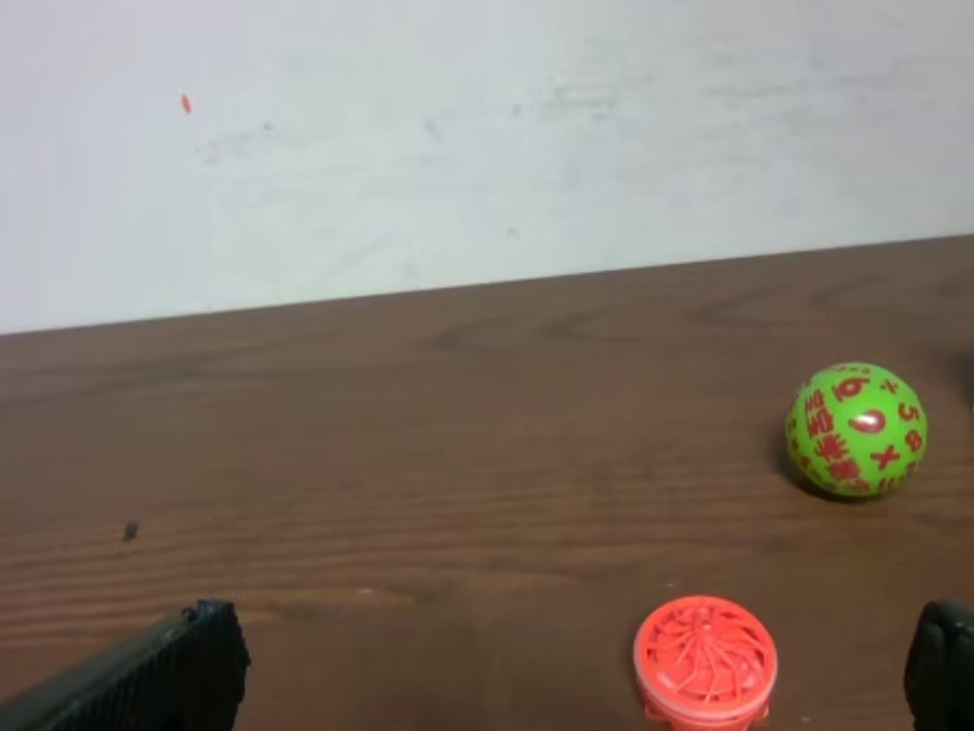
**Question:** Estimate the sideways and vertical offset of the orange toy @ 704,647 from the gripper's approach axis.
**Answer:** The gripper should go 2.1 inches right and 5.0 inches down.

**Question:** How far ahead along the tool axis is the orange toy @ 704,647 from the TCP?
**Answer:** Something like 4.7 inches.

